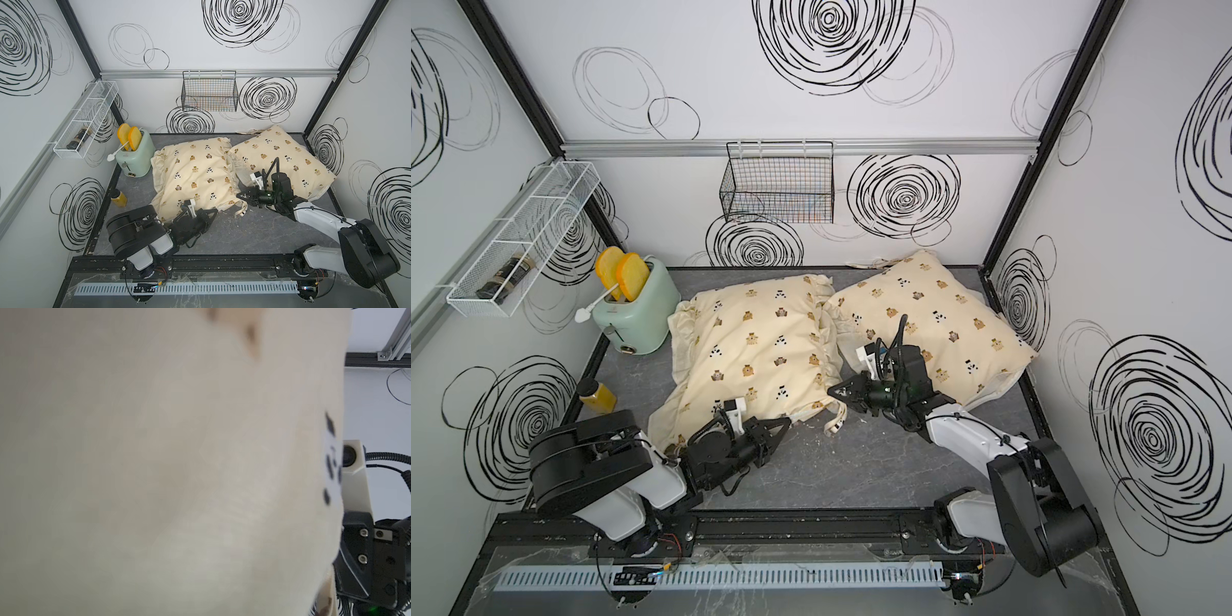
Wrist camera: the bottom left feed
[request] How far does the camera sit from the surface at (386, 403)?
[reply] 68.8 centimeters, roughly.
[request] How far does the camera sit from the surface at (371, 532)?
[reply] 21.0 centimeters, roughly.
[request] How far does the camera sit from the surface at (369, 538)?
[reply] 20.8 centimeters, roughly.
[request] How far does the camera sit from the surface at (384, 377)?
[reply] 70.9 centimeters, roughly.
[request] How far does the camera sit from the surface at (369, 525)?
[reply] 21.2 centimeters, roughly.
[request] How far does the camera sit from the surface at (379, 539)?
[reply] 21.1 centimeters, roughly.
